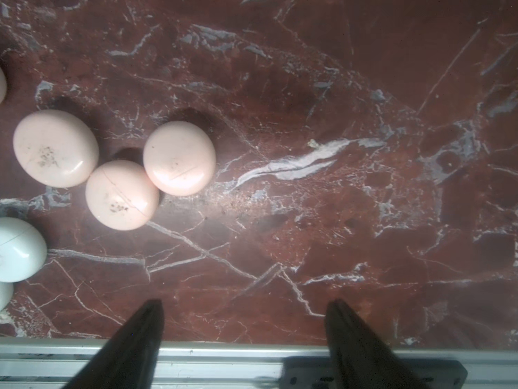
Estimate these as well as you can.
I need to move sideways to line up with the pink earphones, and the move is 4.3 cm to the left.
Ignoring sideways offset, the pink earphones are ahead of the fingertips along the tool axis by 8.2 cm.
